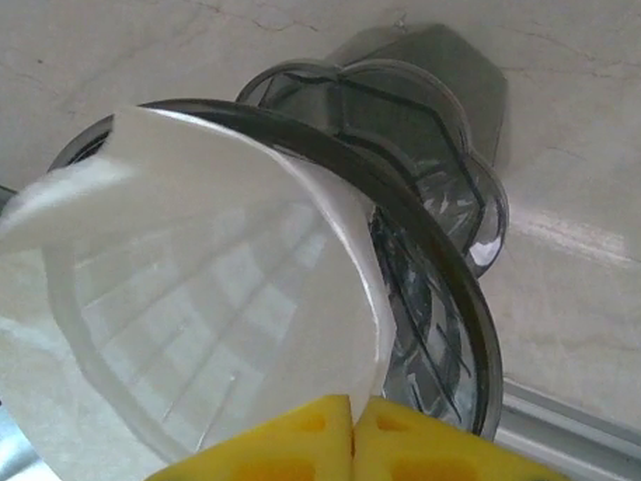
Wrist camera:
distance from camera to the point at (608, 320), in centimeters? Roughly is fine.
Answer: 27 centimeters.
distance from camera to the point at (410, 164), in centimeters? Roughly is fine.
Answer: 16 centimeters.
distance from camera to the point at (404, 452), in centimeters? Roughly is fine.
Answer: 7 centimeters.
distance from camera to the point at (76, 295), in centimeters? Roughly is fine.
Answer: 12 centimeters.
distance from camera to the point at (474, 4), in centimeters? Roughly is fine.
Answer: 22 centimeters.
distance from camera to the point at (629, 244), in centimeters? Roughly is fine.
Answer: 25 centimeters.
